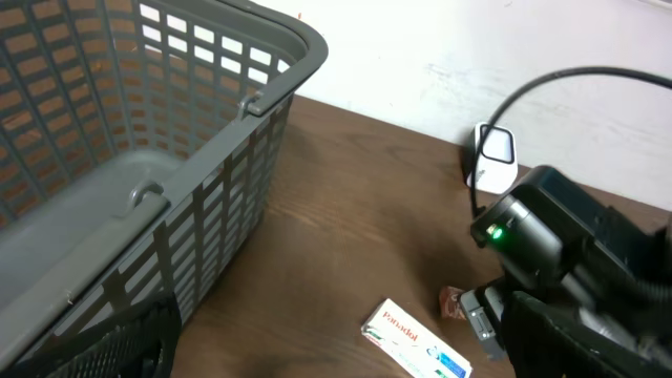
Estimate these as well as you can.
Point to a small white cardboard box.
=> (x=415, y=338)
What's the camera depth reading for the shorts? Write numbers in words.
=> not in frame
Estimate the real-world distance between the spot at pixel (x=156, y=297) and the spot at pixel (x=182, y=256). Write numbers in words.
=> one hundred seventy-one millimetres
